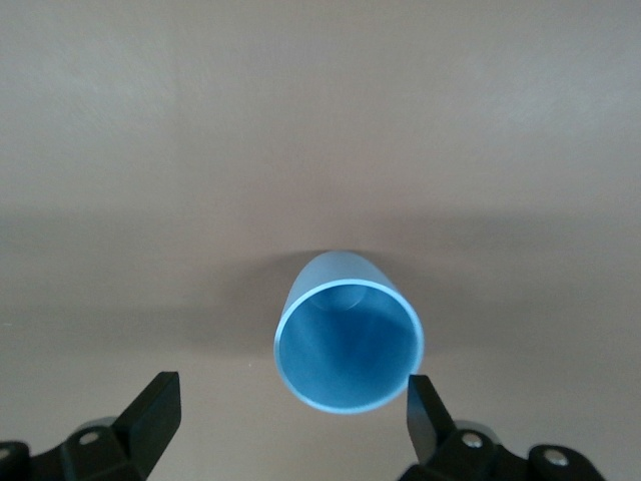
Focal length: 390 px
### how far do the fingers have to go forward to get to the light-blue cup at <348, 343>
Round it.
4 in

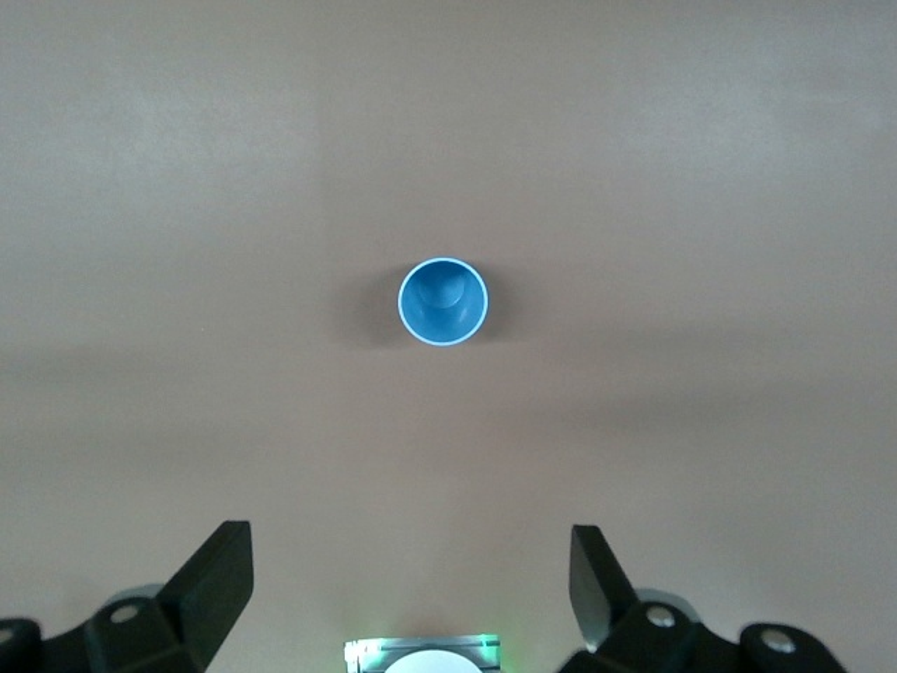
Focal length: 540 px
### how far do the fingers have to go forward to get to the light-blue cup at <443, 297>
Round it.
17 in

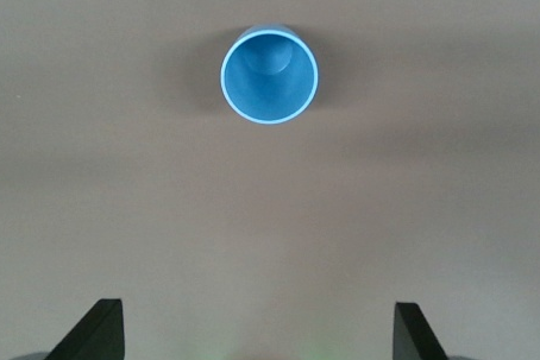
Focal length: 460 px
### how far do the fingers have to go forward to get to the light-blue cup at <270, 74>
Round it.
13 in

